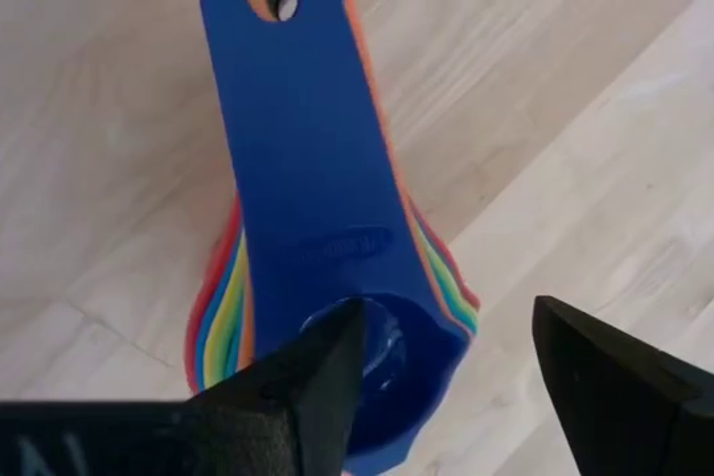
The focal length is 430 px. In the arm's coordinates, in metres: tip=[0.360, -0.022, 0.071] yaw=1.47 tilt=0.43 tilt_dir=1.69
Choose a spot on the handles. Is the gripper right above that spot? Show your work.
Handles: at (299, 146)
Where the gripper would land: (447, 312)
Offset right in the image ≈ -0.033 m
Offset up in the image ≈ 0.042 m
Image right, in the arm's axes = (cos(yaw), sin(yaw)) = (cos(1.47), sin(1.47)) = (0.101, 0.995)
Image up, in the arm's axes = (-sin(yaw), cos(yaw)) = (-0.995, 0.101)
Move = offset right * image right + offset up * image up = -0.033 * (0.101, 0.995) + 0.042 * (-0.995, 0.101) = (-0.045, -0.029) m
New position = tip + move = (0.360, -0.022) + (-0.045, -0.029) = (0.315, -0.051) m
Length of the move = sqrt((-0.045)^2 + (-0.029)^2) = 0.054 m
Lined up (within 0.02 m)? 0.054 >= 0.02, so no
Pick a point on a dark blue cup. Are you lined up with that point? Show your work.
Dark blue cup: at (312, 198)
Where the gripper would land: (447, 312)
Offset right in the image ≈ -0.031 m
Offset up in the image ≈ 0.031 m
Image right, in the arm's axes = (cos(yaw), sin(yaw)) = (cos(1.47), sin(1.47)) = (0.101, 0.995)
Image up, in the arm's axes = (-sin(yaw), cos(yaw)) = (-0.995, 0.101)
Move = offset right * image right + offset up * image up = -0.031 * (0.101, 0.995) + 0.031 * (-0.995, 0.101) = (-0.034, -0.028) m
New position = tip + move = (0.360, -0.022) + (-0.034, -0.028) = (0.326, -0.050) m
Length of the move = sqrt((-0.034)^2 + (-0.028)^2) = 0.044 m
Lined up (within 0.02 m)? 0.044 >= 0.02, so no
